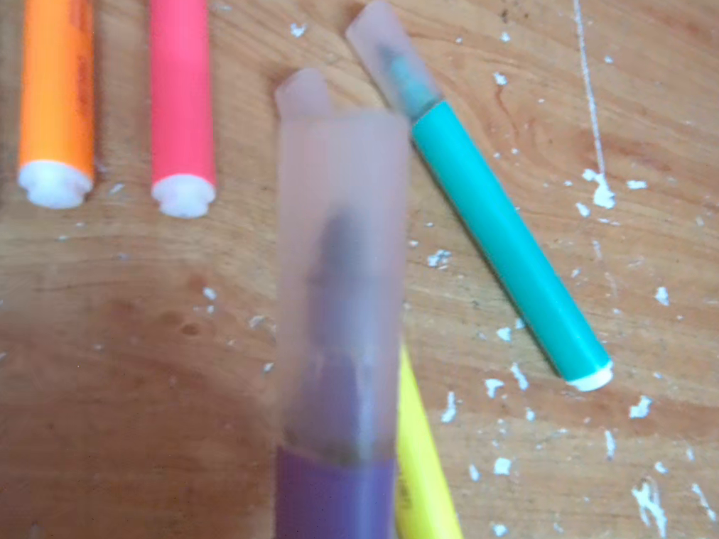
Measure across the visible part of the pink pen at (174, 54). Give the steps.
Physical size ≈ 1.5 cm
Edges: (150, 54), (209, 54)
Size in pixels = 209 − 150 = 59 px
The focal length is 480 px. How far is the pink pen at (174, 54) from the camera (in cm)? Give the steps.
Distance from the camera = focal length × physical size / size in pixels = 480 × 1.5 / 59 = 12.2 cm
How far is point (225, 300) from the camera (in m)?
0.128
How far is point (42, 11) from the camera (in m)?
0.113
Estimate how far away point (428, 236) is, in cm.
15.4
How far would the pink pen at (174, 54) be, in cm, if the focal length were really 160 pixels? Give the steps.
Distance from the camera = focal length × physical size / size in pixels = 160 × 1.5 / 59 = 4.1 cm
